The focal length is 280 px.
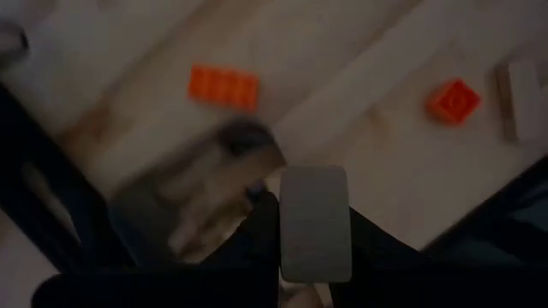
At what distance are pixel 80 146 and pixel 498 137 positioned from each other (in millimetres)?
433

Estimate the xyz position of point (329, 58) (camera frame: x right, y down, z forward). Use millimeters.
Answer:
(53, -97, 274)

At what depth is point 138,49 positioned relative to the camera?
279mm

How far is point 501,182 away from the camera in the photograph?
28.0 cm

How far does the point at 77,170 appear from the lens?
0.294 metres

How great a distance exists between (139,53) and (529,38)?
0.383 metres

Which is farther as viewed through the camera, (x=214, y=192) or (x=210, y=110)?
(x=210, y=110)

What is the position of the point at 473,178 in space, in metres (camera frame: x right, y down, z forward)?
(0.202, 0.022, 0.281)

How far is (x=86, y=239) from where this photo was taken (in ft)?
0.896

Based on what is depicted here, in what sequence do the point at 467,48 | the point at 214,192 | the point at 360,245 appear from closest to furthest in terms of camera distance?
the point at 360,245
the point at 214,192
the point at 467,48

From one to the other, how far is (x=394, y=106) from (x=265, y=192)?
0.513ft

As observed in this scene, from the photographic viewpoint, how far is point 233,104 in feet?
0.866

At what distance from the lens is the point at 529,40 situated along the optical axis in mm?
265

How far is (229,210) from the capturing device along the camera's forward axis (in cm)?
23.2

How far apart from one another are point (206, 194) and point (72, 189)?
0.516 feet

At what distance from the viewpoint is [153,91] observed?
0.930 ft

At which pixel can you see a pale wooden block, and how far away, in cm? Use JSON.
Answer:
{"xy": [316, 220], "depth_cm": 7.2}

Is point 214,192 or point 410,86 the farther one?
point 410,86
